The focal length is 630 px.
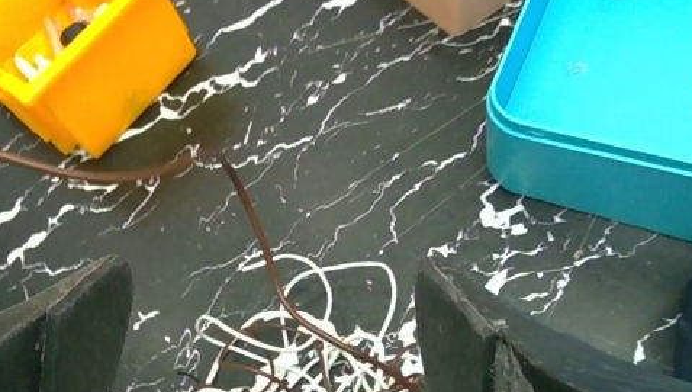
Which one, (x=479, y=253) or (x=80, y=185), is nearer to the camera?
(x=479, y=253)

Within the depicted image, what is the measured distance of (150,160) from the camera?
393 mm

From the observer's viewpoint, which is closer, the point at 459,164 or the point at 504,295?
the point at 504,295

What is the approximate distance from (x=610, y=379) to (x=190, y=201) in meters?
0.32

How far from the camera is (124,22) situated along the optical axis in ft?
1.19

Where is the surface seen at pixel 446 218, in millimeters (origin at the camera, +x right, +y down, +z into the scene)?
(52, 12, 334)

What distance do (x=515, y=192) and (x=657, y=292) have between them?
0.262 ft

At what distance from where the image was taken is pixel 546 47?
1.223 feet

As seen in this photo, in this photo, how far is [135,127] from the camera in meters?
0.41

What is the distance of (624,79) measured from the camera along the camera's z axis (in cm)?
35.2

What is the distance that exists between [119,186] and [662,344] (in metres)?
0.31

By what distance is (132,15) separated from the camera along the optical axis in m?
0.37

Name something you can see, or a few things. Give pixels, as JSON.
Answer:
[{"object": "brown cable", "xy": [258, 224]}]

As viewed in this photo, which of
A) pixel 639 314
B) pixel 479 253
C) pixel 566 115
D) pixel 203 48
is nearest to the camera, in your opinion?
pixel 639 314

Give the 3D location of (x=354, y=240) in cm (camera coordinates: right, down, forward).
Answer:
(0.4, 2.4, 33.8)

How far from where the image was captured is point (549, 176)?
0.31 metres

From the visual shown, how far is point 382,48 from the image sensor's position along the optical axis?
40.1cm

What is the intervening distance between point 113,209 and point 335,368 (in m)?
0.17
